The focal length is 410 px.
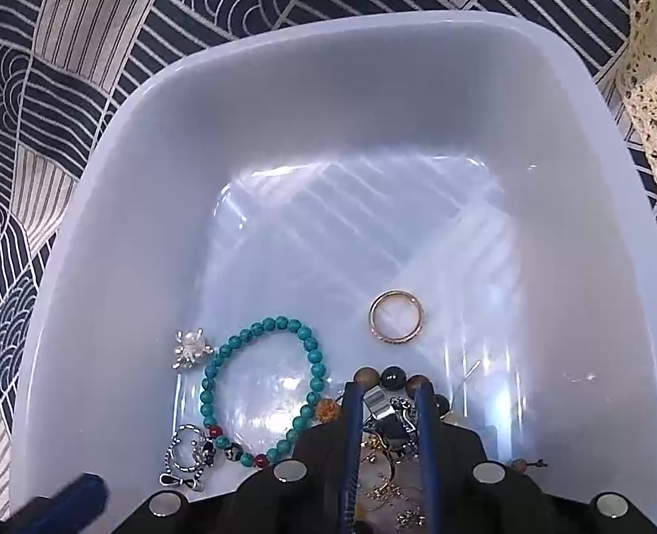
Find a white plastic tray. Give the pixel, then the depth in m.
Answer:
[74, 272], 0.141 m

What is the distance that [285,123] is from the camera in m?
0.199

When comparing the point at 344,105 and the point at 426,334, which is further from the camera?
the point at 344,105

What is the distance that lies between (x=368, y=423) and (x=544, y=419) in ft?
0.216

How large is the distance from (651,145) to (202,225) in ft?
0.742

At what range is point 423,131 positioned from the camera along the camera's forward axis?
0.190m

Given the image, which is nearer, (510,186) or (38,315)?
(38,315)

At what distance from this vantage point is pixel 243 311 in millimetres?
185

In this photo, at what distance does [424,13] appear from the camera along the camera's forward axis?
152 mm

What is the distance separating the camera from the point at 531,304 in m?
0.148

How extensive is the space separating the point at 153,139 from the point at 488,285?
168 mm

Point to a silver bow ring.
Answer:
(186, 459)

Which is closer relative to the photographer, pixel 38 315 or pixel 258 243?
pixel 38 315

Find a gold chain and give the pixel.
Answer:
[388, 485]

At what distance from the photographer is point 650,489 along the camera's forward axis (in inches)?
2.47

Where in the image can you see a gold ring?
(396, 317)

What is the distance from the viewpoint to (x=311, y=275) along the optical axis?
0.184 m

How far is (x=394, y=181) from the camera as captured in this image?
0.196 meters

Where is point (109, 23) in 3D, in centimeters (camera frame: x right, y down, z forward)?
(-13.0, -13.8, 18.0)

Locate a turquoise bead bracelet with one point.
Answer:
(314, 359)

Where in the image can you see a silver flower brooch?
(189, 350)

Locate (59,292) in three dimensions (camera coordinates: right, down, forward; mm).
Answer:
(-105, 8, 134)

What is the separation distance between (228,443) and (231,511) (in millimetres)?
96
